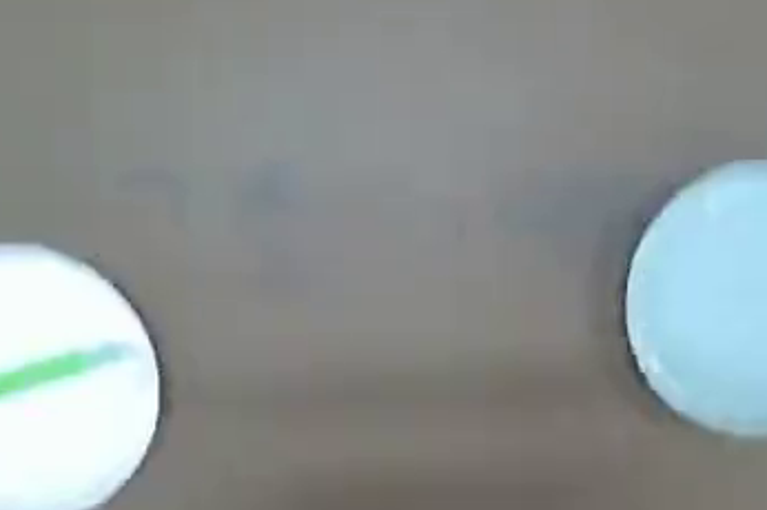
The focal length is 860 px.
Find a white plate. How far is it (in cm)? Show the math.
Pixel: (761, 289)
Edges: (760, 160), (760, 435)
Apparent span = 435 - 160 = 275 px
True span ≈ 18.7 cm
Distance = focal length × true span / apparent span = 860 × 18.7 / 275 = 58.5 cm
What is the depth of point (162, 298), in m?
0.574
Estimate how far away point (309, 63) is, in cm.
55.5
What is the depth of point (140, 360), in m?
0.570
